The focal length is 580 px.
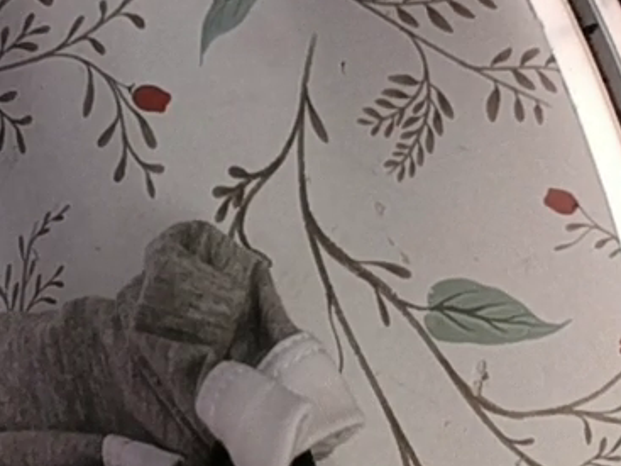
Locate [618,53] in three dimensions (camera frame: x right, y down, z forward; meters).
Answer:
(0.087, -0.048, 0.141)

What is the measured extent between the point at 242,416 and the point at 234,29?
97mm

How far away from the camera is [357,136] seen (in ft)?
0.44

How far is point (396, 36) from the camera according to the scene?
0.443 feet

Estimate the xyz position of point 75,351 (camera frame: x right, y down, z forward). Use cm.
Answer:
(-5.3, 2.8, 12.2)

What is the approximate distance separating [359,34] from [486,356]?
0.271ft

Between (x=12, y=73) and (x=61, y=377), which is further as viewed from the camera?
(x=12, y=73)

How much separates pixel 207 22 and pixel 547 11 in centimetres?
8.9

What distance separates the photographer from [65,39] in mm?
143

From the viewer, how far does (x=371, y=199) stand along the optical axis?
13.3 centimetres

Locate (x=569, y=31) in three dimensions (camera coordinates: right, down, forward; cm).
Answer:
(6.8, -5.0, 13.3)

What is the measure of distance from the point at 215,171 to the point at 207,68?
0.03 metres

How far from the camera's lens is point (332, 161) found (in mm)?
134

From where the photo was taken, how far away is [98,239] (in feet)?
0.45

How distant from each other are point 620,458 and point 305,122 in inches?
4.50

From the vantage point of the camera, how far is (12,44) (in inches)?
5.71

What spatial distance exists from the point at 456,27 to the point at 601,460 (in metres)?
0.11

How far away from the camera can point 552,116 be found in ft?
0.43

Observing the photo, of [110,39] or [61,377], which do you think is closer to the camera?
[61,377]

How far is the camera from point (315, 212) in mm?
134
